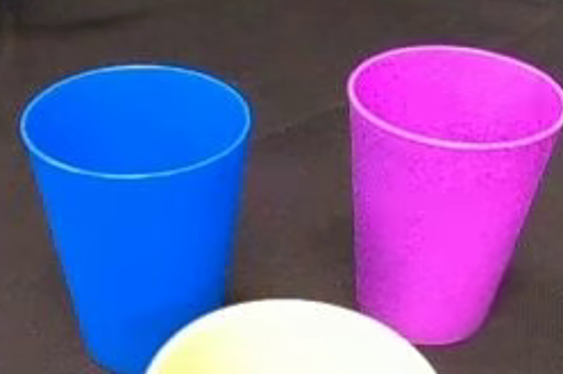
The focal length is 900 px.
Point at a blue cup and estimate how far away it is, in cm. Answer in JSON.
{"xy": [137, 214], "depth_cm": 23.0}
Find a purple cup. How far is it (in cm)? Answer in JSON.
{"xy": [452, 191], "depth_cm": 24.7}
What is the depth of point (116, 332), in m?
0.267
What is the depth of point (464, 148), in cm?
23.6
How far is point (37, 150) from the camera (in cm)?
23.2
